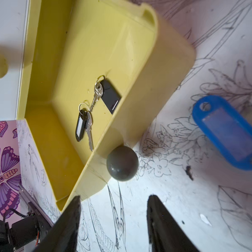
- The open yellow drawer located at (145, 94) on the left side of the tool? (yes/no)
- no
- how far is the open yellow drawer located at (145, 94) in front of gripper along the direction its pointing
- around 0.029m
